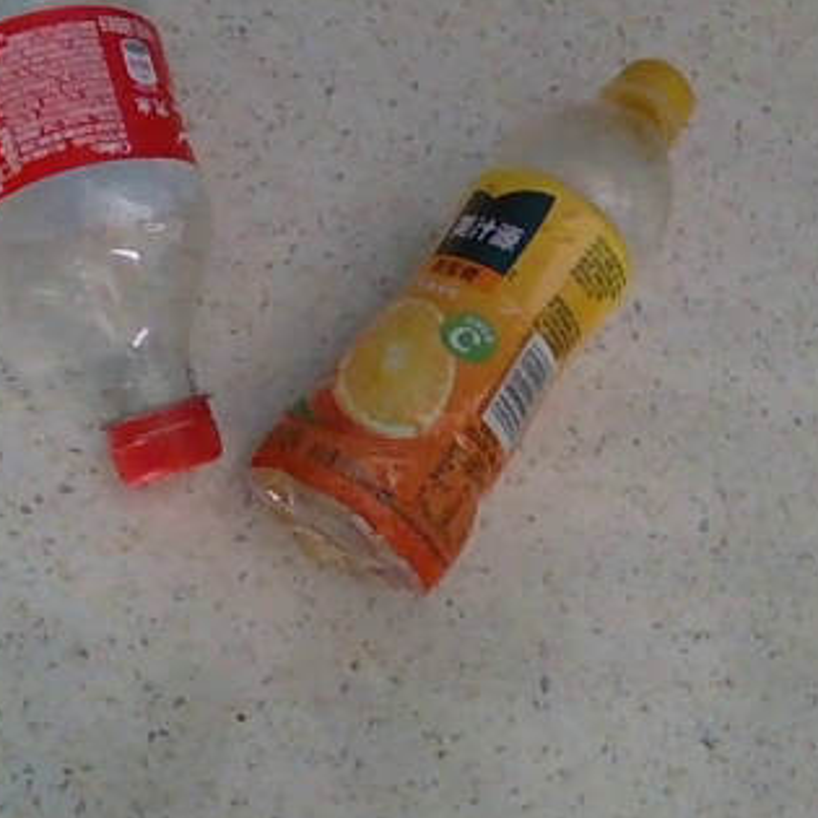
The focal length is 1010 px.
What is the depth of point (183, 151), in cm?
28.4
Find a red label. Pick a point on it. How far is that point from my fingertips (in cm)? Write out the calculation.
Where the fingertips would meet: pixel (431, 718), depth ≈ 9.3 cm
Red label: pixel (58, 89), depth ≈ 26.6 cm
Forward = object depth - fingertip depth = 26.6 - 9.3 = 17.3 cm
Right of the fingertips ≈ -9.6 cm
Down from the fingertips ≈ -10.2 cm
Total distance = sqrt(forward^2 + right^2 + down^2) = sqrt(17.3^2 + (-9.6)^2 + (-10.2)^2) = 22.3 cm
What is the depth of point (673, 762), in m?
0.336
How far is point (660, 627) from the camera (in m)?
0.348
